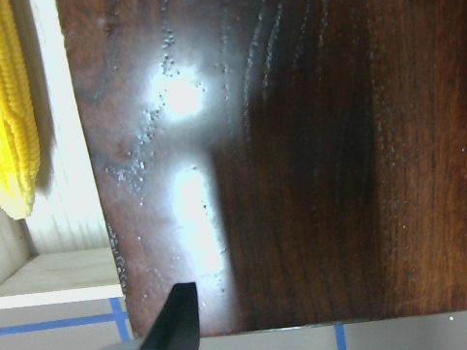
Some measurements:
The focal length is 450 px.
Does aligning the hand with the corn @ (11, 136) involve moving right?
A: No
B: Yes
A
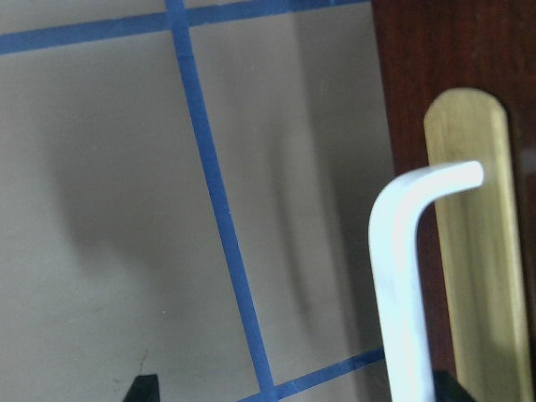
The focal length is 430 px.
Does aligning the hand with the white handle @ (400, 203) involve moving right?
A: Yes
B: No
A
